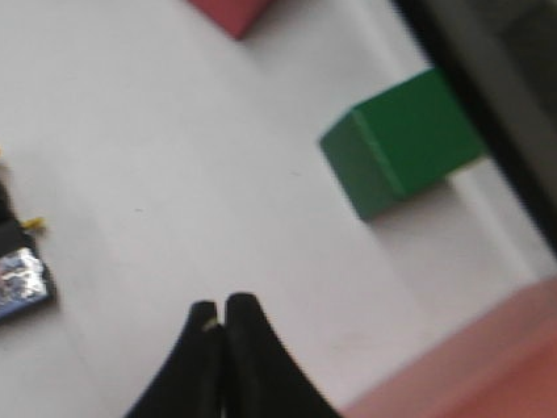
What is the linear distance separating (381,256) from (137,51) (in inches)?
6.12

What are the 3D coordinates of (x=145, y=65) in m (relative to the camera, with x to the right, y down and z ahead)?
(-0.065, -0.070, 0.308)

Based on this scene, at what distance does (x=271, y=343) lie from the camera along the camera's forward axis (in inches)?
3.76

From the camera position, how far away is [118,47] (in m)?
0.307

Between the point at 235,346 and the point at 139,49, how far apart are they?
9.59 inches

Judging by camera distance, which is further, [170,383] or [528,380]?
[528,380]

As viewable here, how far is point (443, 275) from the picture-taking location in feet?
1.073

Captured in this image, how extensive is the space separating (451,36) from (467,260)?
4.42 inches

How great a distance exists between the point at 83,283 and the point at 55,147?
0.064 m

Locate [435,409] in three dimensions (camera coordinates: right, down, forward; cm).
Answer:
(5.2, 6.6, 22.7)

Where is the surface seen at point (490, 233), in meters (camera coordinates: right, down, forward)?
(0.104, 0.012, 0.334)

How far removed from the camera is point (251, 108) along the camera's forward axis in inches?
12.50

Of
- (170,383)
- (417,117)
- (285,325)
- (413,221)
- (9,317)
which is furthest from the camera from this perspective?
(413,221)

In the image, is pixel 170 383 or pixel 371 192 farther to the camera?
pixel 371 192

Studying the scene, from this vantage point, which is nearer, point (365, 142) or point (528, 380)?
point (365, 142)

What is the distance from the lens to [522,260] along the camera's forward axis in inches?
13.24

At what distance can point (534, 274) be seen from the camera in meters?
0.337

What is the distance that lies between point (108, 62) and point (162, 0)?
0.139 ft

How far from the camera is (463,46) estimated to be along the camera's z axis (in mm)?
329

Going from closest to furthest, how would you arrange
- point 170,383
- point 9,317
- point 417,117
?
point 170,383 < point 9,317 < point 417,117

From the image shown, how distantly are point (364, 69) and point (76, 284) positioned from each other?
0.176 metres

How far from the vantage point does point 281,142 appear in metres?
0.319

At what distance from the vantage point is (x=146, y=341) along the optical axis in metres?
0.289
